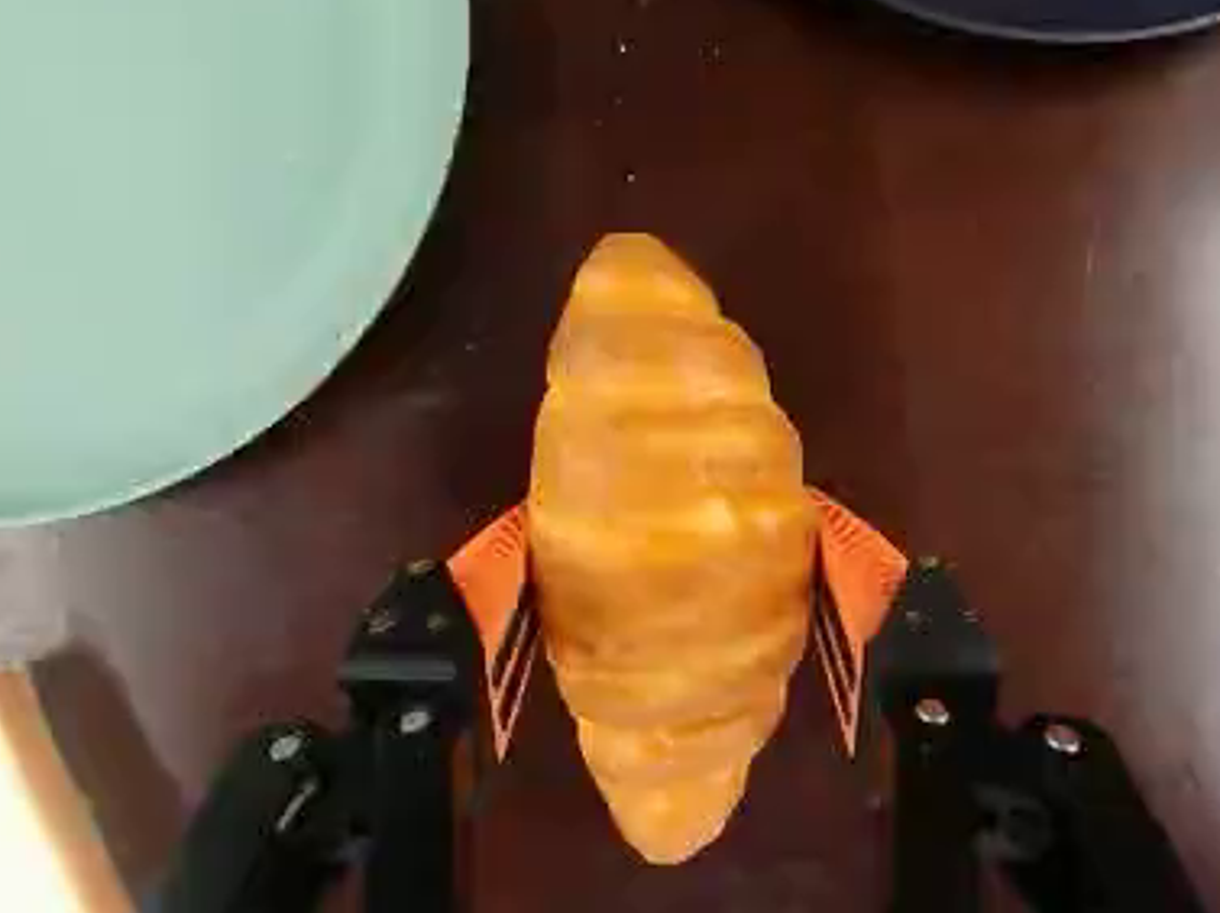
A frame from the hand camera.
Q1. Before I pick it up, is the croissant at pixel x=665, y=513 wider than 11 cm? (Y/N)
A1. N

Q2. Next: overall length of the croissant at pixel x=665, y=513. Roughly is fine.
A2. about 14 cm

